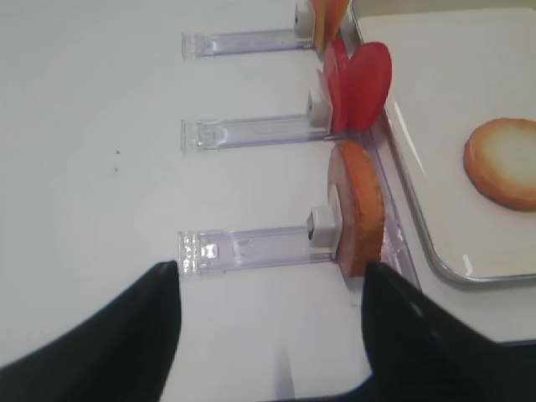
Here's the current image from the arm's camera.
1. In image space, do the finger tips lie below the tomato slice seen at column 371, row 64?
yes
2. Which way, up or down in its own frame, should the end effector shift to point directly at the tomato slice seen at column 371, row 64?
up
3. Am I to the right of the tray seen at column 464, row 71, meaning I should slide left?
no
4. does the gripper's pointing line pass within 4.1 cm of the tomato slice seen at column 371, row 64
no
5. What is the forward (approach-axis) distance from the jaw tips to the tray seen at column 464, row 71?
about 36.3 cm
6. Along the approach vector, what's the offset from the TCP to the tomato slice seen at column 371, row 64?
about 26.6 cm
